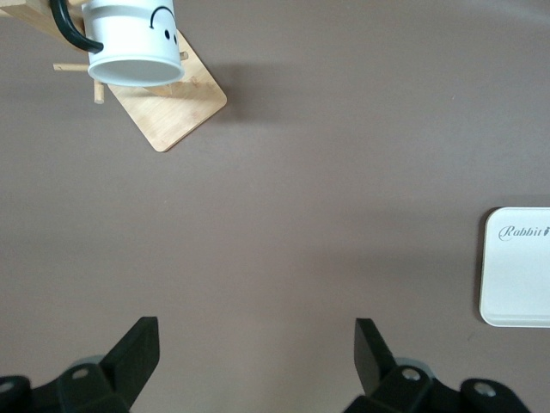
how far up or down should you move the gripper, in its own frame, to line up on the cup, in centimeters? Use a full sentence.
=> In end-effector coordinates, the vertical delta from the gripper's pointing axis to the cup is 20 cm up.
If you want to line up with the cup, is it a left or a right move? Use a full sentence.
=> The side of the gripper that the cup is on is the left.
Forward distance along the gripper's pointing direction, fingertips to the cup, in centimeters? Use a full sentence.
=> Looking down the gripper's axis, the fingertips are behind the cup by 16 cm.
